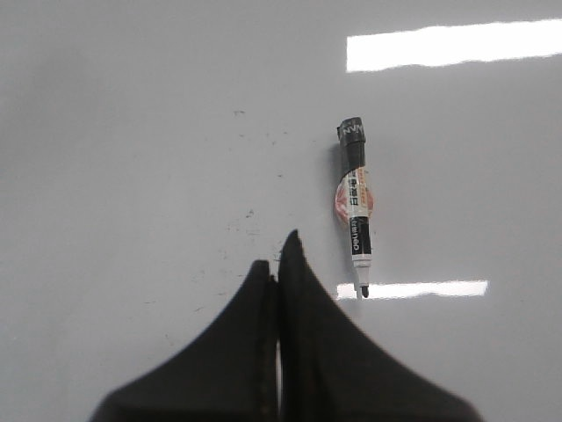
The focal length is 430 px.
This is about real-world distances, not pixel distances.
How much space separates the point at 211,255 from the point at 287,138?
0.115 metres

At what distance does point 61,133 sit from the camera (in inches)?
15.27

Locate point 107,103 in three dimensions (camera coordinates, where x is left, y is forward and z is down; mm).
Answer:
(158, 393, -80)

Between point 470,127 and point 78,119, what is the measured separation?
1.113ft

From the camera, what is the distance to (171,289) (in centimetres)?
33.4

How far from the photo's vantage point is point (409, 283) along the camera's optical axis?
32.4 cm

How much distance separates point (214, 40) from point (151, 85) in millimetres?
72

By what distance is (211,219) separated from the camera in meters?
0.349

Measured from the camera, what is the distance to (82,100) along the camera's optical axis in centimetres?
39.7

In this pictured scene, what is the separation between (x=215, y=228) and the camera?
346 mm

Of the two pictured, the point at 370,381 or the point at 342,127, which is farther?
the point at 342,127

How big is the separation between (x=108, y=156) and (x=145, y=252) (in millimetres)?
95

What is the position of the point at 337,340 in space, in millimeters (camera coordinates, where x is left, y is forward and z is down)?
(-10, 78, 27)

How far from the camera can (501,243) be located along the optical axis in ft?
1.075

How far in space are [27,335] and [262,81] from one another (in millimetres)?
278

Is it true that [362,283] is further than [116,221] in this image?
No

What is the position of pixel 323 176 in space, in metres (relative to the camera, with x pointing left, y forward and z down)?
(-0.034, 0.352, -0.012)

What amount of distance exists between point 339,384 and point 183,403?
22 mm

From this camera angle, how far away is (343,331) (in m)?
0.082

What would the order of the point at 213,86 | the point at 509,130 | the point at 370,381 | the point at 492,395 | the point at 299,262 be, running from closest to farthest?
the point at 370,381, the point at 299,262, the point at 492,395, the point at 509,130, the point at 213,86

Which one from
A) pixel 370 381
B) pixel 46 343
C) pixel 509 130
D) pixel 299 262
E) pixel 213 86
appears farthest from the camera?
pixel 213 86

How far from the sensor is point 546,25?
37.5 centimetres

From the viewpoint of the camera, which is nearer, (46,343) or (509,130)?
(46,343)
